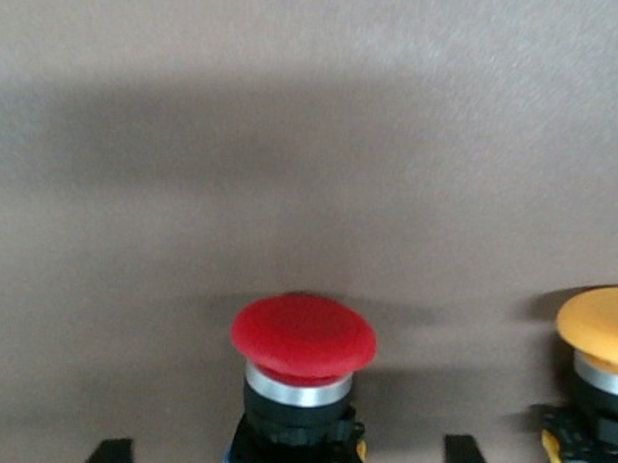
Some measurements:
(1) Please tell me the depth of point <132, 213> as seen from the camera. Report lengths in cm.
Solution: 17.6 cm
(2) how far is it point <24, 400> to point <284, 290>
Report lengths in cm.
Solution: 9.0 cm
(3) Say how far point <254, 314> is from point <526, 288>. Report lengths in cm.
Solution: 7.7 cm
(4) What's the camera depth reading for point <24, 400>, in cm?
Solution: 19.3 cm
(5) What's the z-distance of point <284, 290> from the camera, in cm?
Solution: 17.9 cm
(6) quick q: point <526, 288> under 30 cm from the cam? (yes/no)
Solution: yes
